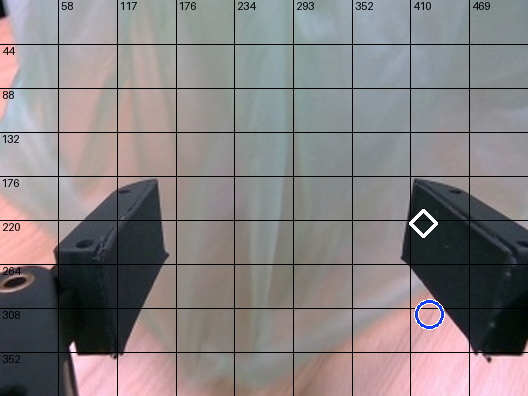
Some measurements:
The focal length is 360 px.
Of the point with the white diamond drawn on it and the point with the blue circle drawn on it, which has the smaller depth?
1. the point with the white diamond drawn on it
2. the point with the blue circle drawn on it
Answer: 1.
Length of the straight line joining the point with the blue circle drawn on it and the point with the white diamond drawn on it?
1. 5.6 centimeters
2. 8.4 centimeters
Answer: 2.
